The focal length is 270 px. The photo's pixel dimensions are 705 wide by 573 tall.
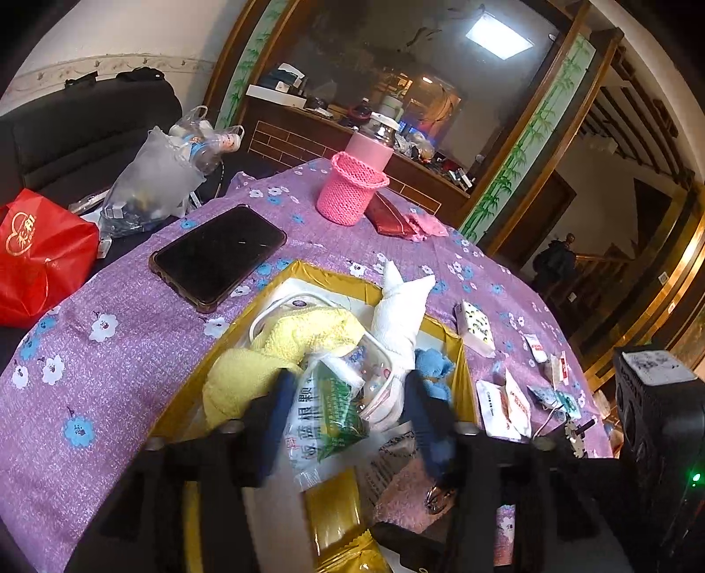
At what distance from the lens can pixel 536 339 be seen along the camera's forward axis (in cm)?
47.2

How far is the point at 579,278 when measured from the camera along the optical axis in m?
2.516

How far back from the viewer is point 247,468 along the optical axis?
2.48 inches

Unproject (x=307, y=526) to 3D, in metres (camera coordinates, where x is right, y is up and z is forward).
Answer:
(-0.021, -0.116, 0.105)

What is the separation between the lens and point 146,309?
162 mm

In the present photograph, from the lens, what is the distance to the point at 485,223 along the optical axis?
52.25 inches

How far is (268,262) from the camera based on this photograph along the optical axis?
10.81 inches

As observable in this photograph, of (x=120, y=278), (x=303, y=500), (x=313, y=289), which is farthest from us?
(x=313, y=289)

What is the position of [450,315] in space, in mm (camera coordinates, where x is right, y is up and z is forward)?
(141, -16, 356)

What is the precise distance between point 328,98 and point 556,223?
185.30 inches

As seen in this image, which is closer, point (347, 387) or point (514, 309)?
point (347, 387)

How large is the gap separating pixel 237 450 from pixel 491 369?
1.079 ft

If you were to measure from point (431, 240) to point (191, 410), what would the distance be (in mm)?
558

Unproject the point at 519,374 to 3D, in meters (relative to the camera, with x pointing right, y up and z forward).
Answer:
(0.265, -0.109, 0.349)

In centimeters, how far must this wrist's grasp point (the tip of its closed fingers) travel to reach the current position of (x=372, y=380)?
4.3

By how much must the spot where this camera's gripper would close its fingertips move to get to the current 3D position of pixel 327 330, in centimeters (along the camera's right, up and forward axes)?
(-1.3, 1.9, 3.3)

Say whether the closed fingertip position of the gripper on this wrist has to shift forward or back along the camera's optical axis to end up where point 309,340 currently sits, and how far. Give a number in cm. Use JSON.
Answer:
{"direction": "forward", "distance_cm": 2.5}

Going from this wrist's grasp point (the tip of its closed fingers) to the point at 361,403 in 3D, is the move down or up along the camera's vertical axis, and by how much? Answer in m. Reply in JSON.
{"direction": "down", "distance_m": 0.025}

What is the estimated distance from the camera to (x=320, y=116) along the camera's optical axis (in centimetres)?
101.8

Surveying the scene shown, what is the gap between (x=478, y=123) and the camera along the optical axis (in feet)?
3.399

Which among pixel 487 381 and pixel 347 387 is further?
pixel 487 381

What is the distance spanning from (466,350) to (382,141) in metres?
0.312

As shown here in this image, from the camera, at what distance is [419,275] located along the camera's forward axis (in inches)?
16.28

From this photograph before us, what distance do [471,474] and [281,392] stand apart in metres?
0.075

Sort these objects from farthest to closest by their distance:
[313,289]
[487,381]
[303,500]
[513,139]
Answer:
[513,139], [487,381], [313,289], [303,500]

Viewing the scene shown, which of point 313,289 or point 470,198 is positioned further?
point 470,198

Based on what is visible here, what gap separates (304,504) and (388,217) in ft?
1.534
